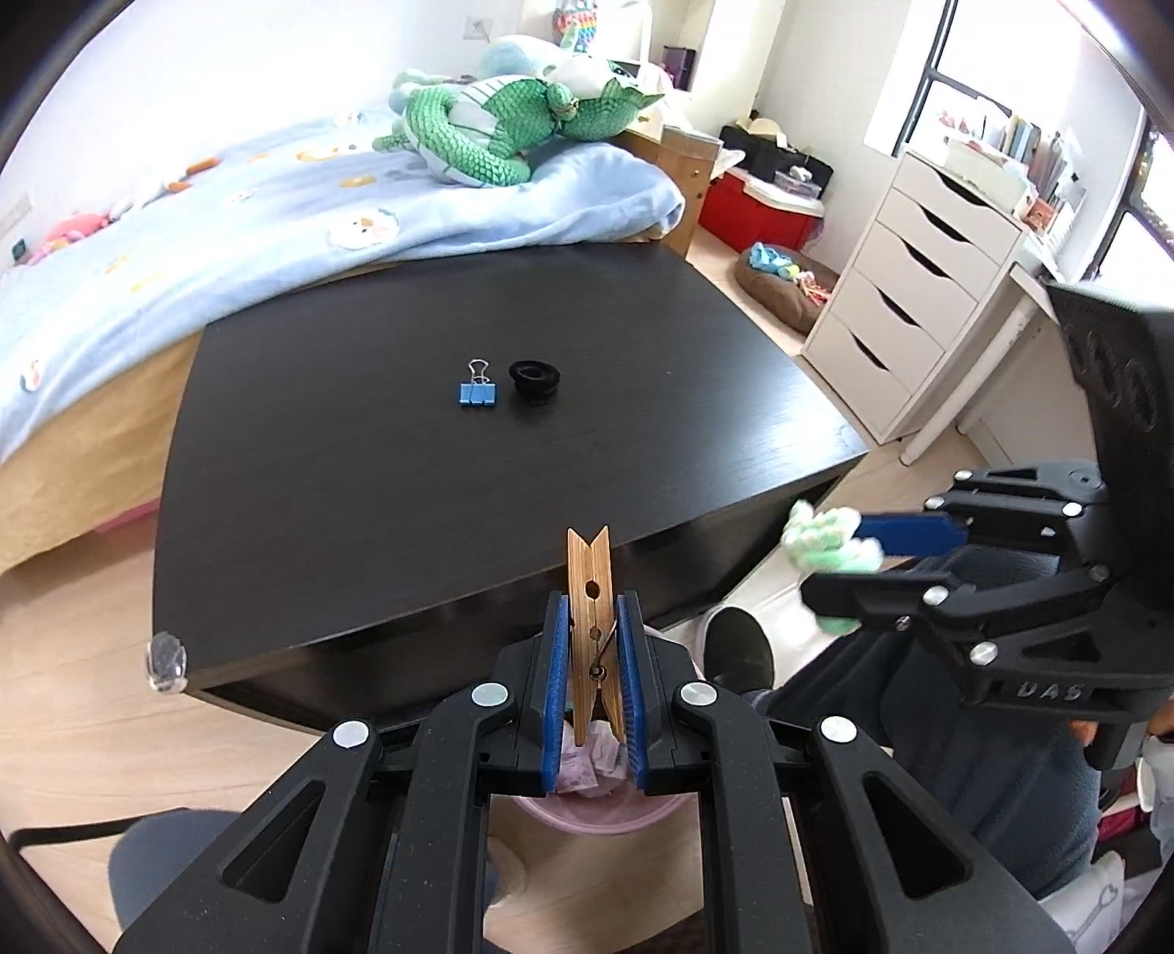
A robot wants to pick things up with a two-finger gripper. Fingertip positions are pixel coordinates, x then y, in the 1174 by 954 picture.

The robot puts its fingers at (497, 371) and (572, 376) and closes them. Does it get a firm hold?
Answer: Yes

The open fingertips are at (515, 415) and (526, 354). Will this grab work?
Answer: Yes

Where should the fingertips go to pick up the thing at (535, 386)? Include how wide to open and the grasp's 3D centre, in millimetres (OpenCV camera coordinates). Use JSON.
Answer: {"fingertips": [[496, 381], [572, 386]], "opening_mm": 57, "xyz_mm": [-44, -86, 332]}

